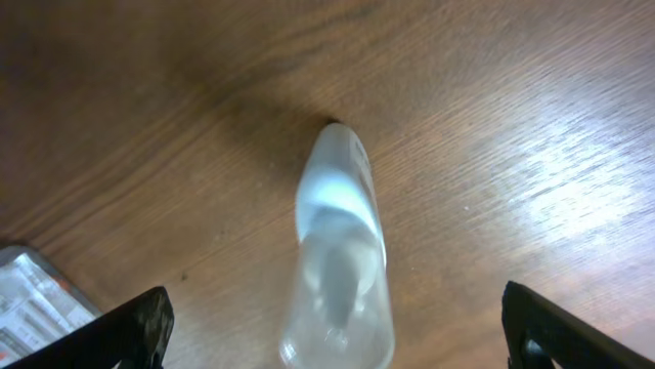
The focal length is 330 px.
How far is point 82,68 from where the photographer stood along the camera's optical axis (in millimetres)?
206

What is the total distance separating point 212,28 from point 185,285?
0.627 ft

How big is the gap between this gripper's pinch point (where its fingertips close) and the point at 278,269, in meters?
0.162

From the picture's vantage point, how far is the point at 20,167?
236mm

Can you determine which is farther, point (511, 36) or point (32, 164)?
point (32, 164)

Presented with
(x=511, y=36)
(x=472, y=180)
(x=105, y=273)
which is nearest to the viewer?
(x=511, y=36)

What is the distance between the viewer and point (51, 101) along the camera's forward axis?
216 millimetres

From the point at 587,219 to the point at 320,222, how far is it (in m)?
0.200

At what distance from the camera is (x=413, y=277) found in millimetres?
244

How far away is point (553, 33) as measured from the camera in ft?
0.588

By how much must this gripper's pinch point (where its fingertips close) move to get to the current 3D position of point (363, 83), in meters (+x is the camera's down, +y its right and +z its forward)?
(-0.094, 0.023, 0.102)

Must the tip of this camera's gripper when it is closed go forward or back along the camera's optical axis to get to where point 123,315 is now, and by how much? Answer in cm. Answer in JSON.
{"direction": "back", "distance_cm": 2.0}

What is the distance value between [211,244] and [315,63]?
150 millimetres

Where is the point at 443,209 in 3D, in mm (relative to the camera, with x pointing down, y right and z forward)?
(18, 80, 223)

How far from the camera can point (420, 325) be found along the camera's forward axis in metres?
0.260

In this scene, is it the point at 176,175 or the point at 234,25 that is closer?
the point at 234,25

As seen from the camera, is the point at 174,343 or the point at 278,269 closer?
the point at 278,269

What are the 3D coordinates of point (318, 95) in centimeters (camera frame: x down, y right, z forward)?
(-5.3, -0.3, 20.1)

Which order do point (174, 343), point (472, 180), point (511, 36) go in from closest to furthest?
point (511, 36), point (472, 180), point (174, 343)

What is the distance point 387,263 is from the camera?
0.241 m

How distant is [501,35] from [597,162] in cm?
10.1

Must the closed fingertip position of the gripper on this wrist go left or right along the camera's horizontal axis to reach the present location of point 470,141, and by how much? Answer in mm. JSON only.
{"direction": "right", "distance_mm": 90}

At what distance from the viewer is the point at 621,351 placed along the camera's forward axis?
61 millimetres

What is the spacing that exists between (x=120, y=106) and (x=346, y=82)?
0.146m

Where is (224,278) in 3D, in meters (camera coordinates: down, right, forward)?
(0.074, -0.078, 0.258)

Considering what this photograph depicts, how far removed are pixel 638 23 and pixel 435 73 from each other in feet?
0.345

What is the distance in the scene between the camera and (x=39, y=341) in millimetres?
228
